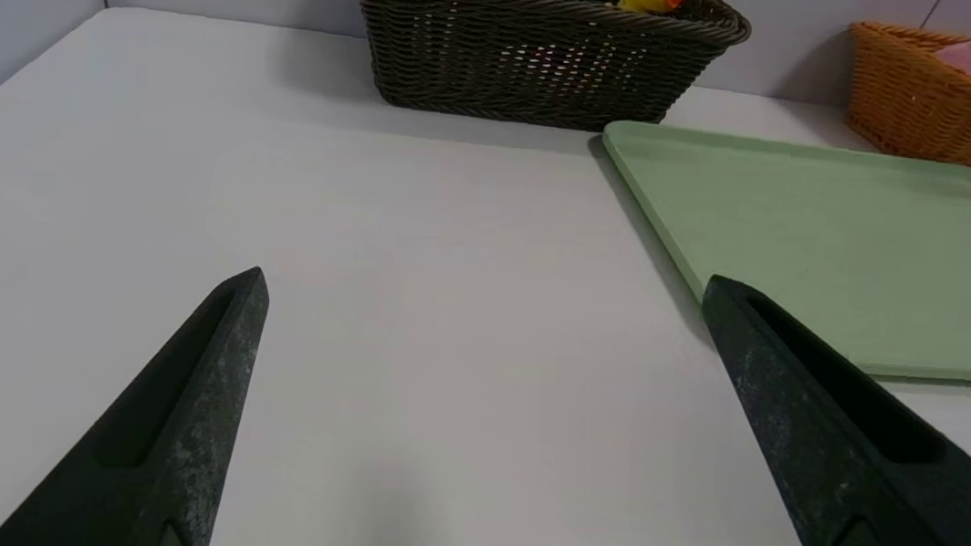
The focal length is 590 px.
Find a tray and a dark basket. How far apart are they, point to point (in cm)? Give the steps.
Tray: at (814, 237), depth ≈ 39.1 cm
Dark basket: at (540, 59), depth ≈ 42.8 cm
Difference in the image plane ≈ 22.2 cm
Depth difference = 42.8 - 39.1 = 3.7 cm
Straight-line distance = √(difference in the image plane² + depth difference²) = √(22.2² + 3.7²) = 22.5 cm
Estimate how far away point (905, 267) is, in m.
0.38
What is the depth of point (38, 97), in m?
0.39
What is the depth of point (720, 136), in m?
0.48
